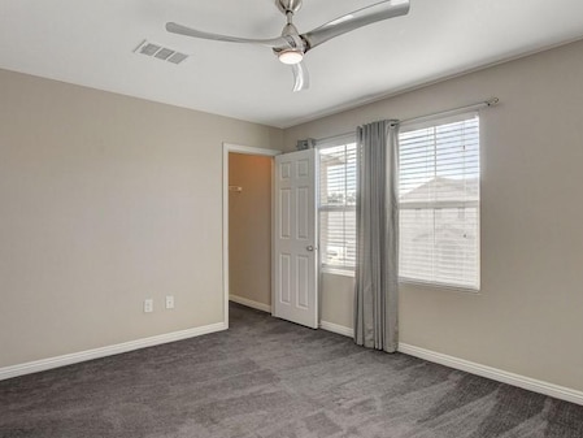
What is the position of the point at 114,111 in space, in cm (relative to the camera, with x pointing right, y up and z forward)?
(-171, 105, 361)

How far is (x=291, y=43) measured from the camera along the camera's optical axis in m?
2.09

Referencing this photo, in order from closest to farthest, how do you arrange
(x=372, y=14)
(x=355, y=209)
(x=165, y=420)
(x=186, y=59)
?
(x=372, y=14), (x=165, y=420), (x=186, y=59), (x=355, y=209)

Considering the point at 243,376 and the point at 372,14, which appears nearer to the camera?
the point at 372,14

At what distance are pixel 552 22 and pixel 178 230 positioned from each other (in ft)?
11.9

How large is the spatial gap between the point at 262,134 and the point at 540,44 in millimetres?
3080

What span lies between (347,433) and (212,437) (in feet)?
2.62

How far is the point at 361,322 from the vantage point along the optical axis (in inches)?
150

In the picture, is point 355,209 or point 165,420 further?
point 355,209

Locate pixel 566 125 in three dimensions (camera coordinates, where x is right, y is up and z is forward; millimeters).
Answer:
(1941, 660, 2632)

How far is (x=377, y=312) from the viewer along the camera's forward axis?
369 centimetres

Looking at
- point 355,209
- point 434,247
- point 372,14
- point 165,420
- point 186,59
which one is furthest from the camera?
point 355,209

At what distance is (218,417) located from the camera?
243cm

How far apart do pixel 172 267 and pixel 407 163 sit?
8.67ft

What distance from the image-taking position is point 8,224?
304cm

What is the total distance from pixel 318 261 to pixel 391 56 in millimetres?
2383

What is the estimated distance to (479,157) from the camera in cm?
308

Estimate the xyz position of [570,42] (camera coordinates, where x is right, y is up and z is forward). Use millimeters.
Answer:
(1948, 1233, 2598)

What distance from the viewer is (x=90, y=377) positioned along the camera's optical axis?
304cm

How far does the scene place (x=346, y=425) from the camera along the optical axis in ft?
7.65

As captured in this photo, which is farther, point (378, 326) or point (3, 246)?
point (378, 326)

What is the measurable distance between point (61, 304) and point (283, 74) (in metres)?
2.78

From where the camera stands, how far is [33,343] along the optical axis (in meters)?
3.13
